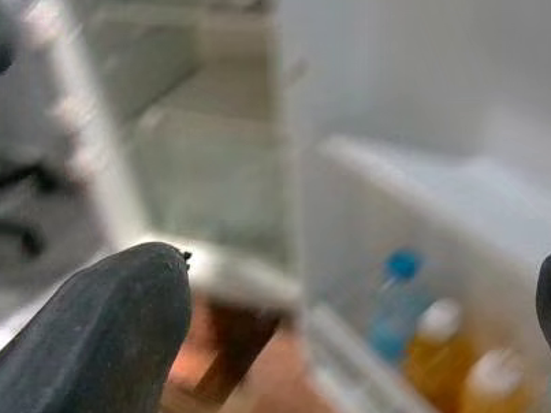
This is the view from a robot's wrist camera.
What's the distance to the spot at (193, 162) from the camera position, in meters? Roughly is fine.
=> Roughly 0.90 meters
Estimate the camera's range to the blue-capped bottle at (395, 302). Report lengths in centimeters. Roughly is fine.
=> Roughly 54 centimeters
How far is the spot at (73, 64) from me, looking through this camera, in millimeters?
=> Roughly 806 millimeters
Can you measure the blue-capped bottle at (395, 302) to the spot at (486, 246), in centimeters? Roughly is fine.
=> Roughly 18 centimeters
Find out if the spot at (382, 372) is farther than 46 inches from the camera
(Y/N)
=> N
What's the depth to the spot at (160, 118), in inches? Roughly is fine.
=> Roughly 35 inches
